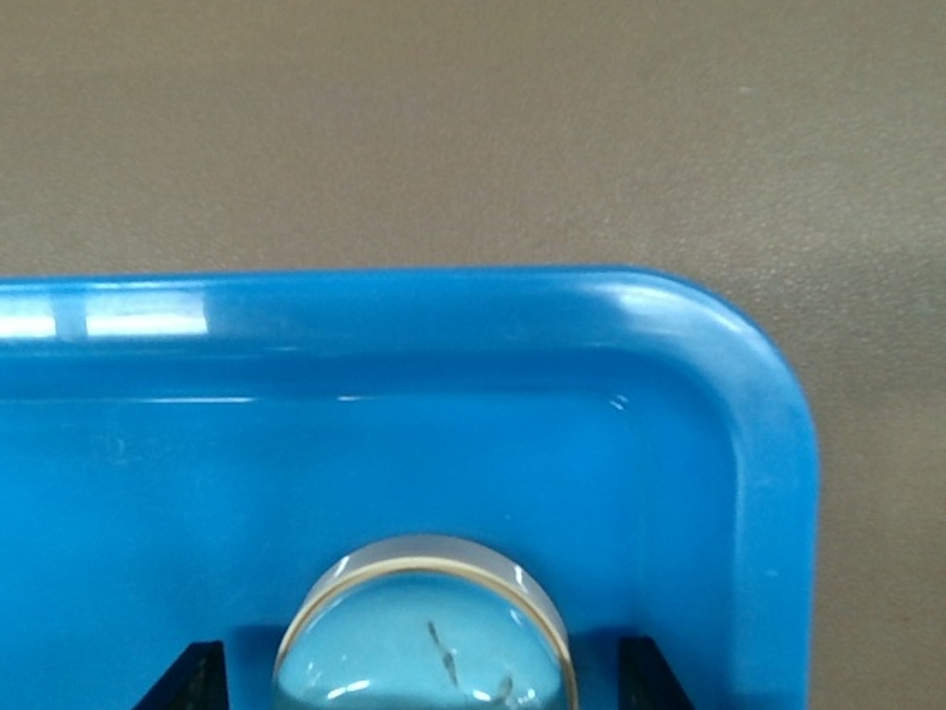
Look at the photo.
Can you tell me the distance from the gripper's fingers to the blue bell? Give it in mm. Reply in plain English. -> The distance from the fingertips to the blue bell is 52 millimetres.
